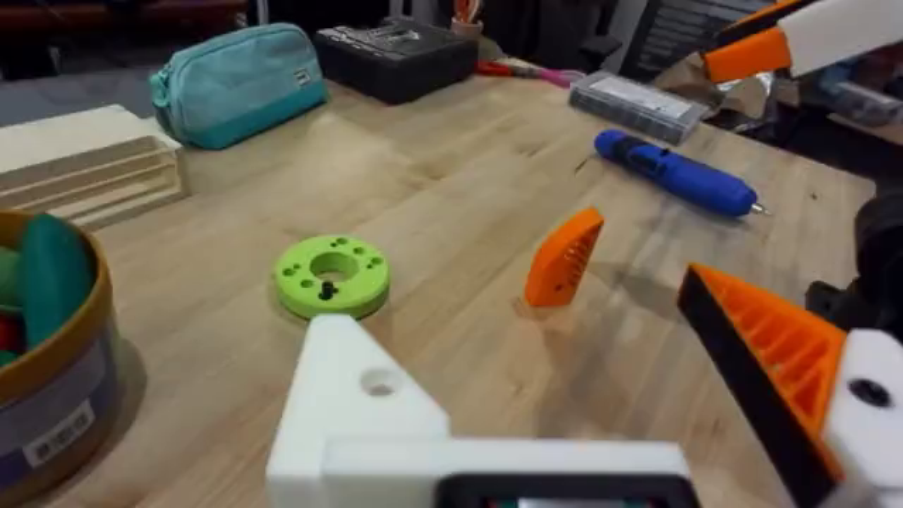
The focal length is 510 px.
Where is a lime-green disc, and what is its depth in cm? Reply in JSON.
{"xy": [330, 270], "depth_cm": 42.7}
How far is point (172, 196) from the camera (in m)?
0.471
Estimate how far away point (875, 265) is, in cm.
37.0
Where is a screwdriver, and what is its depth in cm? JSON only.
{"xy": [713, 189], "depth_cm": 59.7}
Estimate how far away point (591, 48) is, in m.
1.479
